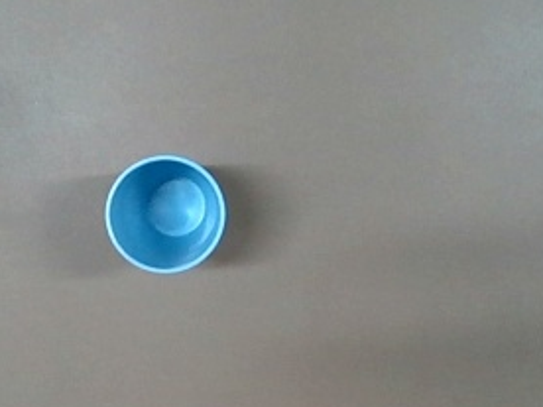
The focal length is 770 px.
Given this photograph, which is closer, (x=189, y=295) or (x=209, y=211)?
(x=209, y=211)

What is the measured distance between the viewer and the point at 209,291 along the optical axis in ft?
2.004

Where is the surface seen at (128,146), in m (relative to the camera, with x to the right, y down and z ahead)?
(-0.113, -0.044, 0.600)

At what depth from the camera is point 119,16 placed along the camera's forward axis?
0.594 m

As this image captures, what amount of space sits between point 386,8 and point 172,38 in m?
0.164

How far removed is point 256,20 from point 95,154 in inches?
6.34

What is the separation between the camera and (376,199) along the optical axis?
615 millimetres

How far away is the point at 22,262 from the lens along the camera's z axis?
0.599m

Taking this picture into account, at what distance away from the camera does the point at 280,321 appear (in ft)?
2.020

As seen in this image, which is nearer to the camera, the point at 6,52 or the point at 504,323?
the point at 6,52

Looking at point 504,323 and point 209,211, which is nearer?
point 209,211

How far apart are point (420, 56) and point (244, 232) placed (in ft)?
0.622

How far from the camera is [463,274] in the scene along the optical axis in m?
0.623

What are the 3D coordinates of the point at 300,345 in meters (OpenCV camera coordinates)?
(0.022, 0.116, 0.618)

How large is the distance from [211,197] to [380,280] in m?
0.164

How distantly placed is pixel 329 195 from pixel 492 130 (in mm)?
134

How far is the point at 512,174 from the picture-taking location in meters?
0.620

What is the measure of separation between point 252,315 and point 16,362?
19.9 centimetres

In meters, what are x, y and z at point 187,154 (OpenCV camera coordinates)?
(-0.067, -0.038, 0.604)

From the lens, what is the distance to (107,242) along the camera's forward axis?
603 millimetres

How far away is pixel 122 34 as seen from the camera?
23.40 inches
